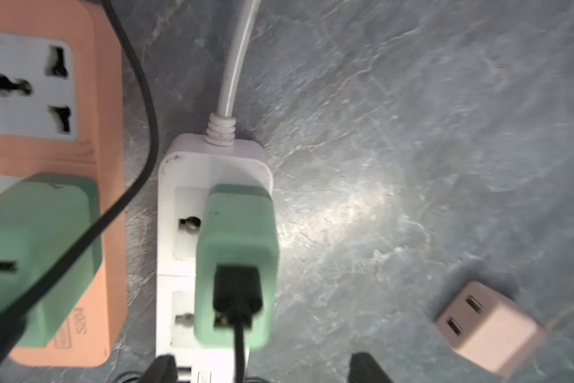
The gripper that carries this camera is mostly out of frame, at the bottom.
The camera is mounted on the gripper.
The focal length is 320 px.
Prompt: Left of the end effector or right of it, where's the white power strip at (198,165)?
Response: Left

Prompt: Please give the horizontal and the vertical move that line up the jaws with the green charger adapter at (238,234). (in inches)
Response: 0.2 inches to the left / 1.3 inches up

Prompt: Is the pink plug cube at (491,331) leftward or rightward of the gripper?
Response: Right

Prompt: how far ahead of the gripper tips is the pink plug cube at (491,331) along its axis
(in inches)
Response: 2.7 inches

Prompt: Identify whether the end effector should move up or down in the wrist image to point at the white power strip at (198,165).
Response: Up

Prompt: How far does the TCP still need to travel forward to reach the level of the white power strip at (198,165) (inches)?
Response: 2.3 inches

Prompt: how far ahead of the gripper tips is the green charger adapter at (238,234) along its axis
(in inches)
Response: 0.8 inches

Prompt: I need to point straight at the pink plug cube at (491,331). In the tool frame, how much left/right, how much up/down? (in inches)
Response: 5.4 inches to the right / 2.5 inches down

